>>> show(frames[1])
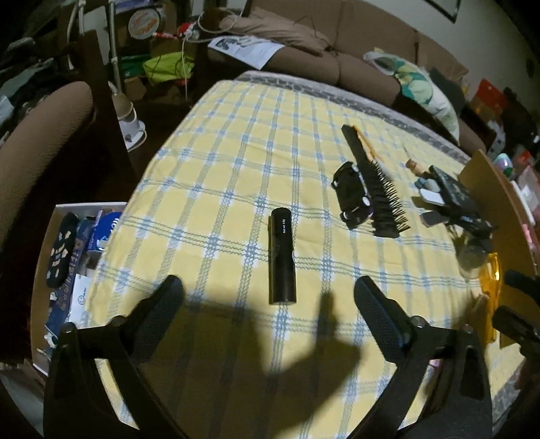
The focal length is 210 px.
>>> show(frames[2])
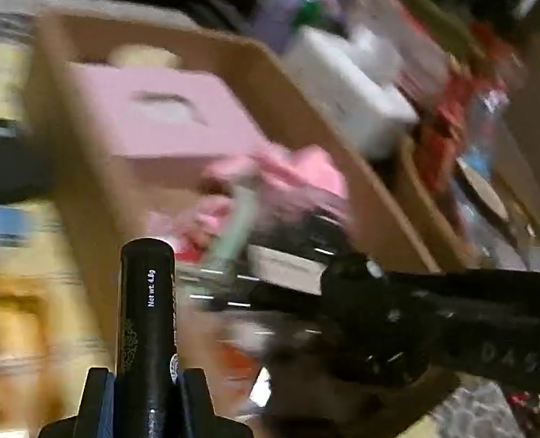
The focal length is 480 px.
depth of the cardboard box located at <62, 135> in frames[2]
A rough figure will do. roughly 28 cm
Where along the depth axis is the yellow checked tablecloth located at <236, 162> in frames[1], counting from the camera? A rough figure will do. roughly 20 cm
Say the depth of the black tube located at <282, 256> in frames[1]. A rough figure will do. roughly 14 cm
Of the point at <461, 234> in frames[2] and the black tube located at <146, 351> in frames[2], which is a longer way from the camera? the point at <461, 234> in frames[2]
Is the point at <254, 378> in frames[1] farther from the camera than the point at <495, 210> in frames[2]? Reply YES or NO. NO
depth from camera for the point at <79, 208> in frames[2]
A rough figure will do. roughly 26 cm
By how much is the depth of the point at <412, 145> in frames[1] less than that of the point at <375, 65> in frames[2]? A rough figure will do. 26 cm
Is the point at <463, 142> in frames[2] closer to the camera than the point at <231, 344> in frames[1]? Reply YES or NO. NO
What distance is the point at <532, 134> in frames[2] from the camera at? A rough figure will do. roughly 157 cm
